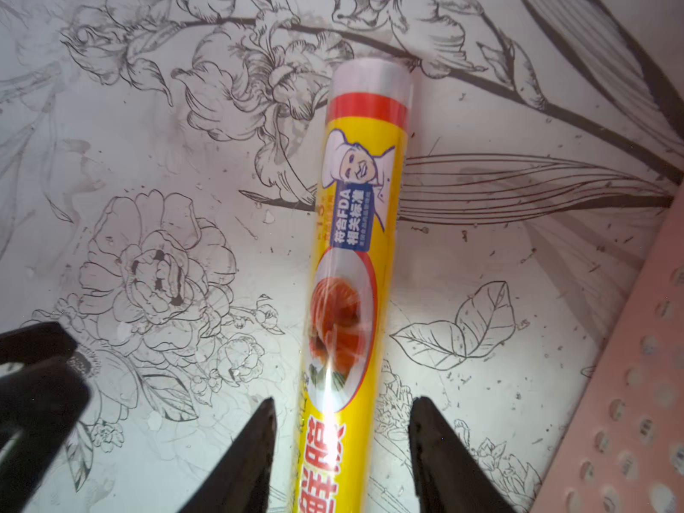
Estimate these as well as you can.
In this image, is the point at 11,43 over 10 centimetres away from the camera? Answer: Yes
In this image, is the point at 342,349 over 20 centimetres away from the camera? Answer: No
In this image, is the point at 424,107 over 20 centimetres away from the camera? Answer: No
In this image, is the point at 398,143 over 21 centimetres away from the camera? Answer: No
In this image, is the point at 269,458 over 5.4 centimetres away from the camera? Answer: Yes
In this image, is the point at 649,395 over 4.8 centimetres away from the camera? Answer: Yes
